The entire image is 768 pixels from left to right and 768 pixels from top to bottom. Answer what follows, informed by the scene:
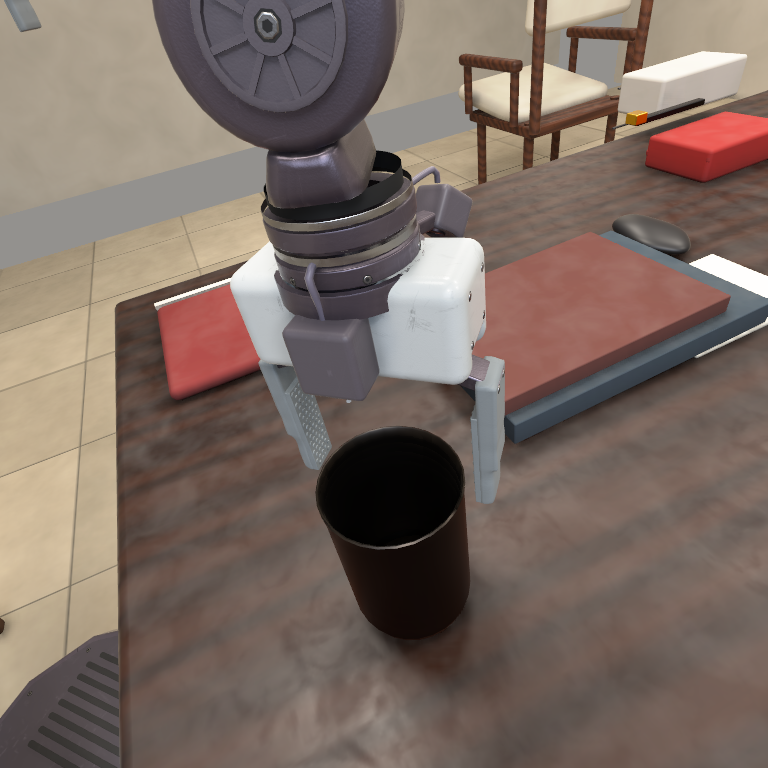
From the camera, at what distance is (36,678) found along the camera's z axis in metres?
0.928

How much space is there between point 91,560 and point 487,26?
5759 mm

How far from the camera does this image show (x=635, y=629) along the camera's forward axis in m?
0.358

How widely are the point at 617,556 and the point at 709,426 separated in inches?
7.28

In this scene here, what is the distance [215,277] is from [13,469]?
142.2 cm

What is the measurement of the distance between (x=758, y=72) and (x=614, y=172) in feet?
12.207

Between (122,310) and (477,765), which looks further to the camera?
(122,310)

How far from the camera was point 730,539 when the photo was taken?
1.304 feet

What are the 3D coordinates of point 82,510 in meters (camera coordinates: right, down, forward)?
(-0.963, 0.404, 1.561)

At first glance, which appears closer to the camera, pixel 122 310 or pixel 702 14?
pixel 122 310

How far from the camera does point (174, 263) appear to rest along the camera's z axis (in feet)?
9.550

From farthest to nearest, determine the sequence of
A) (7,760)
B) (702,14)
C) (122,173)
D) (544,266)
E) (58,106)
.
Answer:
(122,173), (58,106), (702,14), (7,760), (544,266)

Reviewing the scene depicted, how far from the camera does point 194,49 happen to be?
0.140m

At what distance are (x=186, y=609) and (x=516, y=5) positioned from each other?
624.9 cm

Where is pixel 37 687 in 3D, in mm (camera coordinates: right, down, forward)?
(-648, 568, 915)

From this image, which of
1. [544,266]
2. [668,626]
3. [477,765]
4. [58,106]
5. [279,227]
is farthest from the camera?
[58,106]

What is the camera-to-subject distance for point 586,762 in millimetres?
306

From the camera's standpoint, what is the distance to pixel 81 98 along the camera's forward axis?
398.1 cm

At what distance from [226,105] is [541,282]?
0.538 m

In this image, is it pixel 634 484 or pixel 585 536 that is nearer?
pixel 585 536

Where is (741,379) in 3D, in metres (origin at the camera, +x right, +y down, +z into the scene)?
(0.384, -0.005, 0.525)

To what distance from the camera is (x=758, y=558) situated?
0.383m

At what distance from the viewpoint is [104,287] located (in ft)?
9.197
